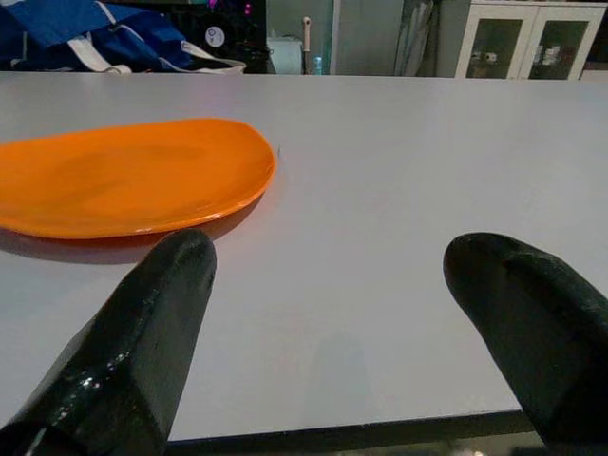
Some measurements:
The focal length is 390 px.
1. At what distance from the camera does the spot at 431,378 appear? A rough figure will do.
17 centimetres from the camera.
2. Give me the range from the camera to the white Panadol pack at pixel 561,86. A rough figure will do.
I can't find the white Panadol pack in this picture.
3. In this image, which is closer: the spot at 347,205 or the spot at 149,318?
The spot at 149,318 is closest.
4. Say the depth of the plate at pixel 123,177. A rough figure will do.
The depth is 32 centimetres.
